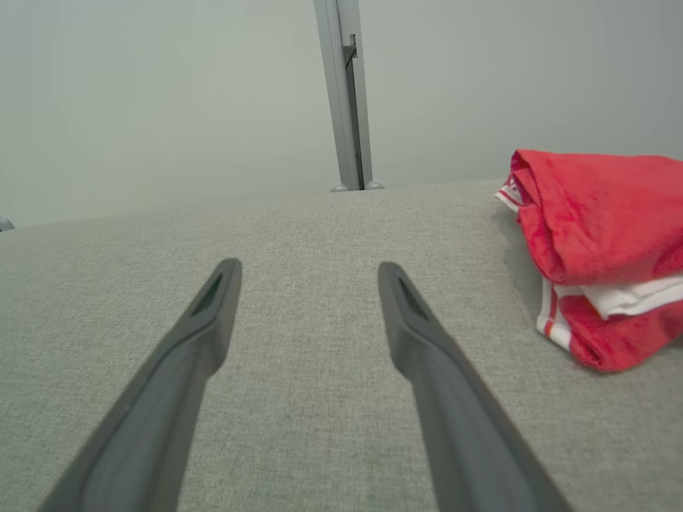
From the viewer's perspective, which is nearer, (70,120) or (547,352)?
(547,352)

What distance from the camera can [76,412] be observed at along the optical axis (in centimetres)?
19.0

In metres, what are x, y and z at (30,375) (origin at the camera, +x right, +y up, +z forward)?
(-0.210, -0.081, 0.216)

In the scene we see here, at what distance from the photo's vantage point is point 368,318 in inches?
8.80

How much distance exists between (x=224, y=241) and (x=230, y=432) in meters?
0.199

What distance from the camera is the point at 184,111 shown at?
0.655 metres

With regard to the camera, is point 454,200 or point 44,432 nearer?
point 44,432

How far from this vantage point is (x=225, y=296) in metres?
0.087

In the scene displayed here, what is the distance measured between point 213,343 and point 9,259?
1.545 feet

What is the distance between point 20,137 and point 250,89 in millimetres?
579

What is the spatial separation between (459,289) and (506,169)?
0.507 m

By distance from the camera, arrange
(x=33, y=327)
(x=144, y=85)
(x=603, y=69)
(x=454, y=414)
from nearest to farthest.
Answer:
(x=454, y=414) < (x=33, y=327) < (x=603, y=69) < (x=144, y=85)

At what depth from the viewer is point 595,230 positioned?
0.618 ft

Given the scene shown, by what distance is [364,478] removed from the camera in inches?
5.93

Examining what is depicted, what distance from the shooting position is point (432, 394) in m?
0.070

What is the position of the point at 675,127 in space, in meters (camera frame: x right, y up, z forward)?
(0.543, 0.209, 0.579)

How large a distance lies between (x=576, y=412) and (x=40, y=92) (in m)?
0.975

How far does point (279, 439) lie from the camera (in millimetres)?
167

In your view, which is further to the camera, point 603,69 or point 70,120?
point 70,120

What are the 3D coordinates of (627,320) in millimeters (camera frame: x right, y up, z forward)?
(142, -32, 179)

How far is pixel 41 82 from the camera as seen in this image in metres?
0.645

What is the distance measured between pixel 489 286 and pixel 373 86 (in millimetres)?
479

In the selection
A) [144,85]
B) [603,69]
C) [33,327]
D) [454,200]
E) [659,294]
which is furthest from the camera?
[144,85]
